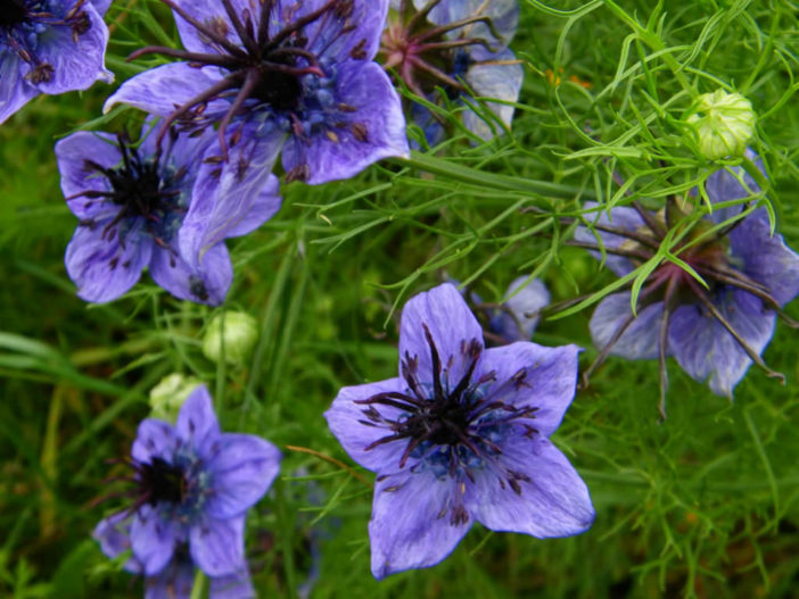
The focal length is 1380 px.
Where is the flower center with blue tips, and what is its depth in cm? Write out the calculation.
Pixel: (451, 418)
Opposite edges: (355, 402), (535, 430)
Span in the image = sqrt((535 - 355)**2 + (430 - 402)**2) = 182 px
Real span ~ 3.5 cm
Depth = focal length * real span / span in the image = 1380 * 3.5 / 182 = 26.5 cm
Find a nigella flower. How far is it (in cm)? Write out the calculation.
Pixel: (462, 438)
Opposite edges: (451, 285), (455, 545)
Span in the image = sqrt((455 - 451)**2 + (545 - 285)**2) = 260 px
Real span ~ 5.0 cm
Depth = focal length * real span / span in the image = 1380 * 5.0 / 260 = 26.5 cm
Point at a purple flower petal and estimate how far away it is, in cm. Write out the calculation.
Pixel: (231, 198)
Opposite edges: (183, 255), (283, 135)
Span in the image = sqrt((283 - 183)**2 + (255 - 135)**2) = 156 px
Real span ~ 2.9 cm
Depth = focal length * real span / span in the image = 1380 * 2.9 / 156 = 25.7 cm
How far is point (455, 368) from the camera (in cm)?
27.0
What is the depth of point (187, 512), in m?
0.342
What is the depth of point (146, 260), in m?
0.310
